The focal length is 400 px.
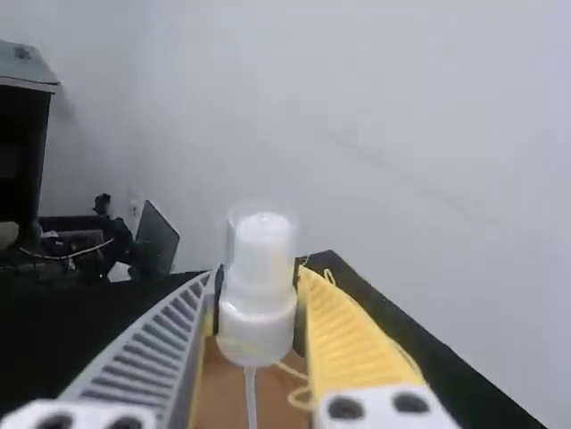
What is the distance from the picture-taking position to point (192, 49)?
96.7 cm

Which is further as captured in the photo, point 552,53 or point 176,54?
point 176,54

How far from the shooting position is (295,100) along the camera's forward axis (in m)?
0.77

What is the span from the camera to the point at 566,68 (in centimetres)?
46.2

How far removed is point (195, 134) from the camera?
99.6 cm

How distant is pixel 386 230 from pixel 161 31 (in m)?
0.78

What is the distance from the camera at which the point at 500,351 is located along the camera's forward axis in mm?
547

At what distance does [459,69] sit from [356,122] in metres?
0.18

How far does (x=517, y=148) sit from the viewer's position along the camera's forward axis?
1.664 ft

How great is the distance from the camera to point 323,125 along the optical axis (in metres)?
0.73

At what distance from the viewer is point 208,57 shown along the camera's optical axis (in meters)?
0.93

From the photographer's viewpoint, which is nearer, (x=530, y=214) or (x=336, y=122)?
(x=530, y=214)

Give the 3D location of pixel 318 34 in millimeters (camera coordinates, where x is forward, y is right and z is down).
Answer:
(716, 73, -309)

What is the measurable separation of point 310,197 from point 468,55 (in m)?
0.35

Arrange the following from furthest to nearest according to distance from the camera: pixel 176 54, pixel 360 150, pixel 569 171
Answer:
pixel 176 54, pixel 360 150, pixel 569 171

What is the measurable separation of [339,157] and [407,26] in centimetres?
22.5

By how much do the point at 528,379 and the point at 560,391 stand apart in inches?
1.47

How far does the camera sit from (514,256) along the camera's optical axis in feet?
1.72

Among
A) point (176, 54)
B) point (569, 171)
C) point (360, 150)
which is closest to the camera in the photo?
point (569, 171)

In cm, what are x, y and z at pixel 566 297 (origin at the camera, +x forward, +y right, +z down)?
(48.5, 34.7, 10.4)

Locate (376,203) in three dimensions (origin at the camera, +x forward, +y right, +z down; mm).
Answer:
(667, 166, -11)

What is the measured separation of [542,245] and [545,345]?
0.13 metres

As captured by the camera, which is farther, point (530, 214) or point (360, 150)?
point (360, 150)
